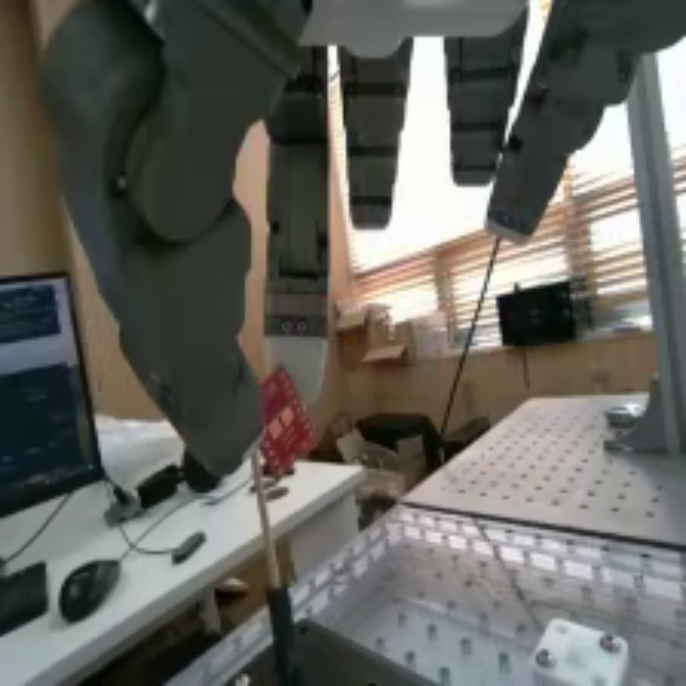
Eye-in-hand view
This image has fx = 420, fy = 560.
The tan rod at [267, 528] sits 261 millimeters from the camera.
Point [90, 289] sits 2217 millimeters from the camera.
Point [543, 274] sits 2469 millimeters from the camera.
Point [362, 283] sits 3685 millimeters from the camera.
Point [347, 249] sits 3737 millimeters from the camera.
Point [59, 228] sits 2310 millimeters from the camera.
